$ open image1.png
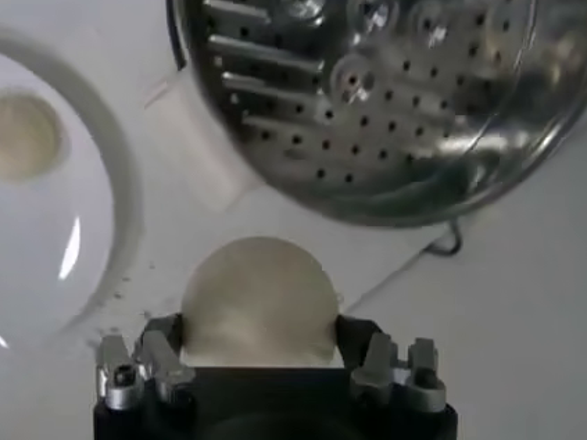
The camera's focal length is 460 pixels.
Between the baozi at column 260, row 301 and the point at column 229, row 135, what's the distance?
4.6 inches
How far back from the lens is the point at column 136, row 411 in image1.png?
5.5 inches
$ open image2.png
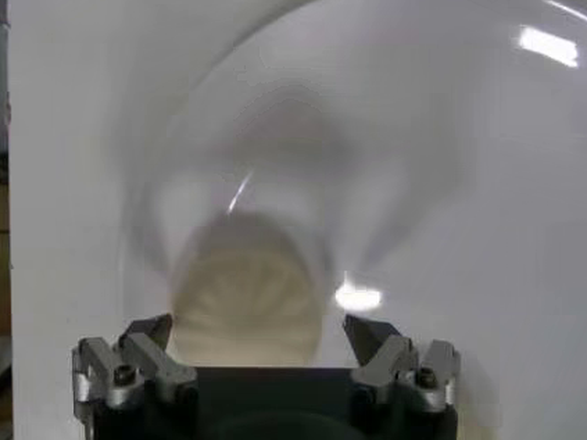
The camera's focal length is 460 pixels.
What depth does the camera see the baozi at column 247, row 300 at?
8.7 inches
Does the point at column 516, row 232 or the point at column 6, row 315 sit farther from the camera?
The point at column 6, row 315
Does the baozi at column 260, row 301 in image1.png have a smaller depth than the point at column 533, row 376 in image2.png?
Yes
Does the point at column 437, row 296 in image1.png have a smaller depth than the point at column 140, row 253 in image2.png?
No
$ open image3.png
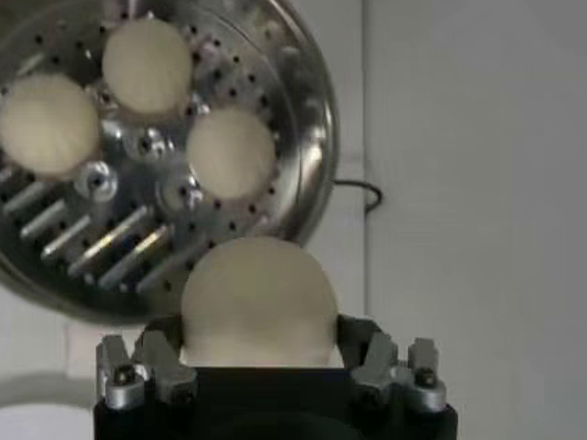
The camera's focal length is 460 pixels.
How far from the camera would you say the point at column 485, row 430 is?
15.8 inches
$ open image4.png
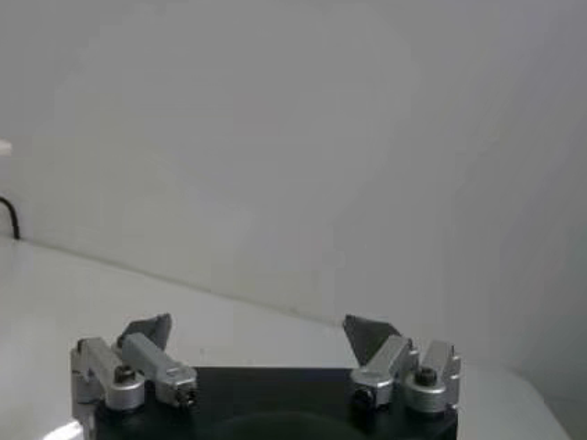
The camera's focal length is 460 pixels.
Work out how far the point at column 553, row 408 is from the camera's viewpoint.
21.9 inches
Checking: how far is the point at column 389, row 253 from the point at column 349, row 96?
7.0 inches
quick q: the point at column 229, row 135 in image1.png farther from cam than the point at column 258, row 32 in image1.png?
No
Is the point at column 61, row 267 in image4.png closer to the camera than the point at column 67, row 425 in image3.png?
No
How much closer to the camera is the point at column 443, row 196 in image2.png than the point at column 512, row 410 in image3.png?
4.6 inches
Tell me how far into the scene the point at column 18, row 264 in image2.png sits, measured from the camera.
10.0 inches
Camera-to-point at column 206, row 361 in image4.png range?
16.4 inches
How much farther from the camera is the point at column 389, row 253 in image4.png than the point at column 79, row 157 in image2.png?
11.1 inches
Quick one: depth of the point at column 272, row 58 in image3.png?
15.8 inches
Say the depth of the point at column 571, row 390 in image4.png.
21.6 inches
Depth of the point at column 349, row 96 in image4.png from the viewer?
19.4 inches
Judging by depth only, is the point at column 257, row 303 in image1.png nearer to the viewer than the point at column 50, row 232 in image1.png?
Yes
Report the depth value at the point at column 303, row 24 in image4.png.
18.9 inches
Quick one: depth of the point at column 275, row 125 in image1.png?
13.9 inches
